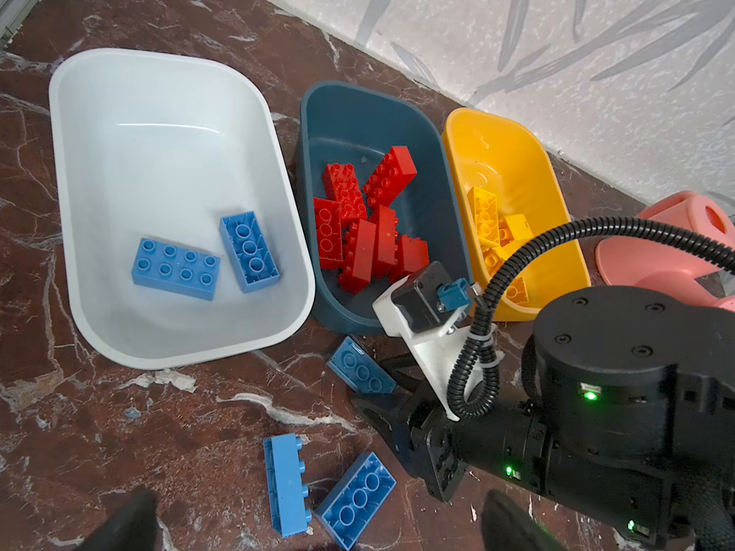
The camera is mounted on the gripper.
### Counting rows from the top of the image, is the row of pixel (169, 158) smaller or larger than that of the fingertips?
Smaller

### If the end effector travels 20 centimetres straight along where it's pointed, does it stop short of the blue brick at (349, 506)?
No

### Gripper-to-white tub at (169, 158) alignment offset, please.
13.8 centimetres to the left, 6.1 centimetres up

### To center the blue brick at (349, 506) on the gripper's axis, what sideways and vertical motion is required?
2.7 centimetres to the right, 16.3 centimetres down

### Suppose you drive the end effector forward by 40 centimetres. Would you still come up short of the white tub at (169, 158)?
No

